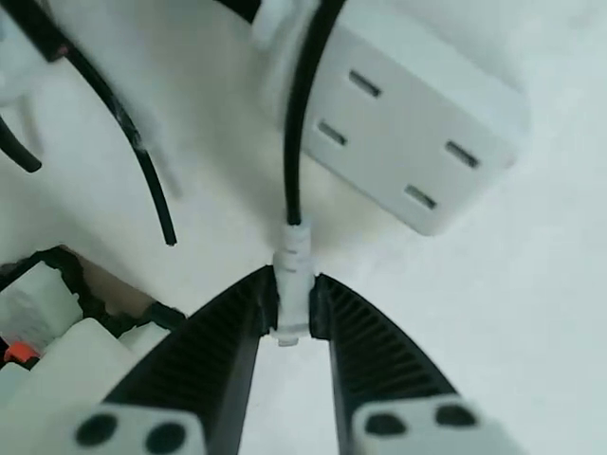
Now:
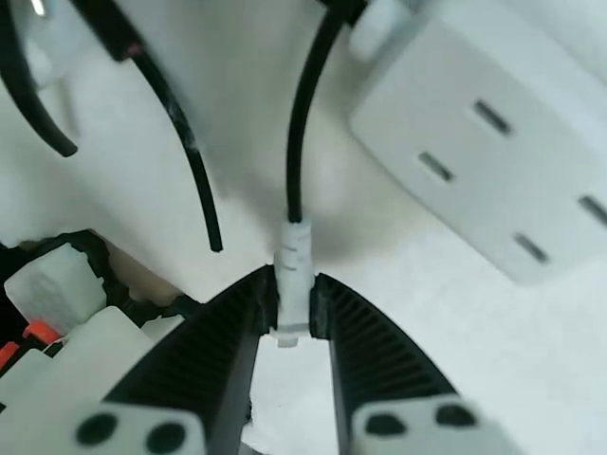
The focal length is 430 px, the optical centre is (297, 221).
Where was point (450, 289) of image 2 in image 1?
[387, 260]
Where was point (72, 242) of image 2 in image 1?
[46, 259]
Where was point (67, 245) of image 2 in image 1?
[41, 263]
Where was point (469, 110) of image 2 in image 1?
[346, 78]
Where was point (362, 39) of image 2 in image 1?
[261, 30]
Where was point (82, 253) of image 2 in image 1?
[56, 270]
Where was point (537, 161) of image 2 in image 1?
[407, 117]
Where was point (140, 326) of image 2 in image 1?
[117, 337]
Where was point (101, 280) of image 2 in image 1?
[76, 295]
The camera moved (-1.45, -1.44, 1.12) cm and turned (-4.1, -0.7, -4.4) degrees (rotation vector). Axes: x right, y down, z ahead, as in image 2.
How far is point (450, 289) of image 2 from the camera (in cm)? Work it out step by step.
Match in image 1: (387, 260)
Lens distortion: small
Corrected for the turn = (387, 260) rotated by (4.1, 0.7, 4.4) degrees = (390, 236)
Shift in x = 390 − 450 = -60 px
Pixels from centre = 390 − 297 = 93 px
Depth = (focal length × move right − pixels from centre × move ahead) ÷ shift = (430 × (-1.45) − 93 × 1.12) ÷ (-60) = (-623.5 − 104.16) ÷ (-60) = -727.66 ÷ (-60) = 12.1 cm
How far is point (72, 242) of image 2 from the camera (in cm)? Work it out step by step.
Match in image 1: (46, 259)
Lens distortion: small
Corrected for the turn = (46, 259) rotated by (4.1, 0.7, 4.4) degrees = (53, 209)
Shift in y = 209 − 242 = -33 px
Pixels from centre = 209 − 221 = -12 px
Depth = (focal length × move down − pixels from centre × move ahead) ÷ shift = (430 × (-1.44) − (-12) × 1.12) ÷ (-33) = (-619.2 − (-13.44)) ÷ (-33) = -605.76 ÷ (-33) = 18.4 cm
